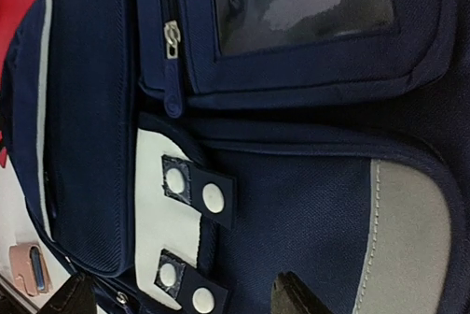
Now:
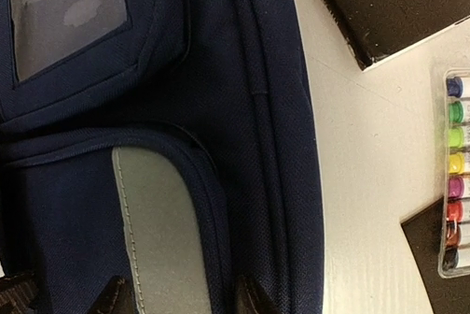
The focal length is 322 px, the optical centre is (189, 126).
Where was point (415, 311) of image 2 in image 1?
out of view
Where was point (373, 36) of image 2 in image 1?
out of view
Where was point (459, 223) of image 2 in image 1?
out of view
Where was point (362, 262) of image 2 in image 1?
out of view
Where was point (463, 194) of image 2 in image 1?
out of view
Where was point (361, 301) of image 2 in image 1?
out of view
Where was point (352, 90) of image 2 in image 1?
out of view
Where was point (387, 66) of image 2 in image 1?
out of view
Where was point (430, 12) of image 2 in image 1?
out of view
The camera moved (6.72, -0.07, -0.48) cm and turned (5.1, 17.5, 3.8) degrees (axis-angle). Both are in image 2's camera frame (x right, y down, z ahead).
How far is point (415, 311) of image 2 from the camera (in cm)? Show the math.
In image 1: out of view, so can't triangulate
Depth by eye ≈ 12.9 cm
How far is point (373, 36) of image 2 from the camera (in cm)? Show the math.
In image 1: out of view, so can't triangulate
Depth by eye ≈ 13.0 cm
